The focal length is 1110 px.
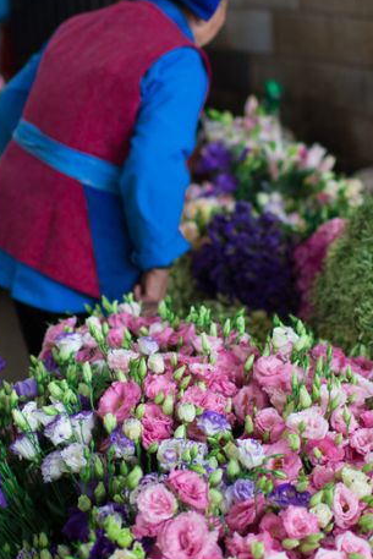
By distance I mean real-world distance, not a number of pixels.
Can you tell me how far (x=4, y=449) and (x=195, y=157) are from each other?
238 cm

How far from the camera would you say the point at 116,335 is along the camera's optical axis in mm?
2429

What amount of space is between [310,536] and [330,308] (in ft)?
3.59

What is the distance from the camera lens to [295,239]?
355 cm

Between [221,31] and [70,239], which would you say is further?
[221,31]

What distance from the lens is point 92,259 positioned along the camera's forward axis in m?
3.25

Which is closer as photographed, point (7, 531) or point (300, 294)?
point (7, 531)

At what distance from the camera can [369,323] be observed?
2555 mm

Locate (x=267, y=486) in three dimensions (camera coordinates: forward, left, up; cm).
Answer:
(188, -14, -35)

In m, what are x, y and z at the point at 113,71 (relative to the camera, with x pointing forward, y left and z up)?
(3.05, 0.20, 0.56)

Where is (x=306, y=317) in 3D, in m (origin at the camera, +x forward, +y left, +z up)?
(3.02, -0.33, -0.10)

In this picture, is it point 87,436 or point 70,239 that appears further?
point 70,239

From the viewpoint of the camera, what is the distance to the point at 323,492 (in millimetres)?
1880

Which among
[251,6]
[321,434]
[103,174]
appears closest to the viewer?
[321,434]

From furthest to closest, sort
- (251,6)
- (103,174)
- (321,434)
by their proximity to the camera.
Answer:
(251,6), (103,174), (321,434)

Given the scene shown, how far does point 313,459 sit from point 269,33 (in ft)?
13.0

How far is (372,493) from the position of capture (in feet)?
6.35

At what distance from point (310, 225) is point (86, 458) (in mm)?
1819

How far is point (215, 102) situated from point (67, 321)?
389cm

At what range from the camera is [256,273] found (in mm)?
3381

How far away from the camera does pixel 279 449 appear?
6.61 feet

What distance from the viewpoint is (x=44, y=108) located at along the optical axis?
321cm

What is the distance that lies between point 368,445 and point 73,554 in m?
0.58
